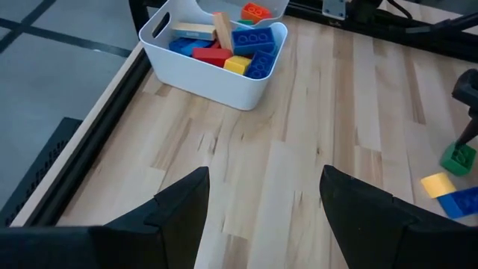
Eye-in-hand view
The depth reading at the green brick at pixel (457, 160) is 0.366 meters.
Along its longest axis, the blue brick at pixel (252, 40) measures 0.064 meters.
